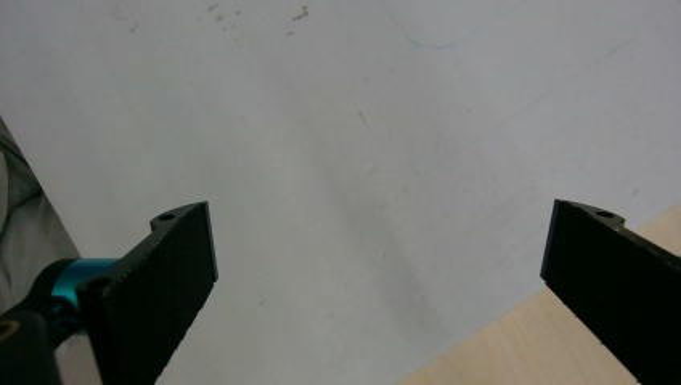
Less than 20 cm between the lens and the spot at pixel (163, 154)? no
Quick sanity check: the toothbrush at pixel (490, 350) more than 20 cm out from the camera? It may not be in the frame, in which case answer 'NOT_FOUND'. NOT_FOUND
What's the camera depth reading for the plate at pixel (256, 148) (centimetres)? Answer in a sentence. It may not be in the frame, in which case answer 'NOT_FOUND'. NOT_FOUND
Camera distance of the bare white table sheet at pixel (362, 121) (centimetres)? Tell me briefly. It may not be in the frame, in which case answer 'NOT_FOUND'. 27.2 cm or so.
